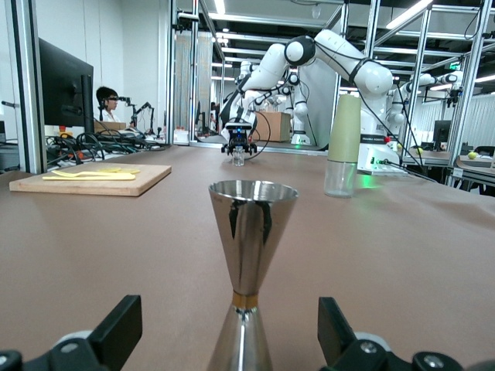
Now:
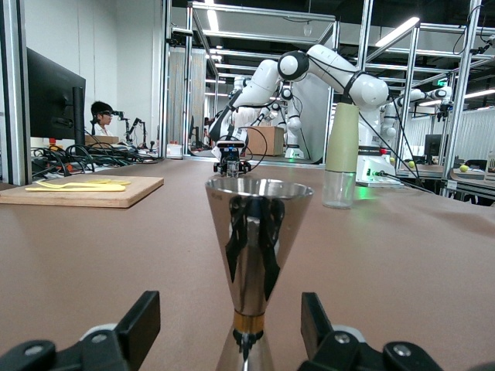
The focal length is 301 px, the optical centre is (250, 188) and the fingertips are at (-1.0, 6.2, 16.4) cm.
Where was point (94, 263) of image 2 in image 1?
[111, 249]
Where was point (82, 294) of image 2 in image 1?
[101, 276]
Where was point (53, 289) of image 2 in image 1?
[76, 271]
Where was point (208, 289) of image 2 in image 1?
[213, 273]
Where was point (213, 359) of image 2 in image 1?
[216, 332]
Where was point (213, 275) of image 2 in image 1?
[217, 260]
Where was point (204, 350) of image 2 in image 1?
[209, 324]
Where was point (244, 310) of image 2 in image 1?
[241, 290]
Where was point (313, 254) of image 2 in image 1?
[312, 242]
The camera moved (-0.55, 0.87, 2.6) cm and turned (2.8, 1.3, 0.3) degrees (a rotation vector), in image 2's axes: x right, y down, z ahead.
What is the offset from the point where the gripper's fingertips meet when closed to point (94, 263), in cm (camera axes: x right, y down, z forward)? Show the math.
Match in image 1: (111, 249)
Lens distortion: small
Without the rotation = (111, 249) rotated by (-2.8, -1.3, -0.3) degrees = (101, 266)
Disparity in x = 101 − 94 = 7 px, too small to triangulate
Depth ≈ 30.6 cm
Right of the camera ≈ -16.0 cm
Down from the camera ≈ 7.7 cm
From the fingertips = (right, down, depth) − fingertips = (-16.0, 7.7, 30.6) − (-1.0, 6.2, 16.4) = (-15.0, 1.5, 14.2) cm
Between the fingers? no
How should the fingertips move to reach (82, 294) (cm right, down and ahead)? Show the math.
Match in image 1: (101, 276)
Lens distortion: small
Without the rotation = (101, 276) rotated by (-2.8, -1.3, -0.3) degrees = (90, 294)
Disparity in x = 90 − 82 = 8 px, too small to triangulate
Depth ≈ 24.6 cm
Right of the camera ≈ -13.9 cm
Down from the camera ≈ 8.8 cm
From the fingertips = (right, down, depth) − fingertips = (-13.9, 8.8, 24.6) − (-1.0, 6.2, 16.4) = (-12.9, 2.6, 8.2) cm
Between the fingers? no
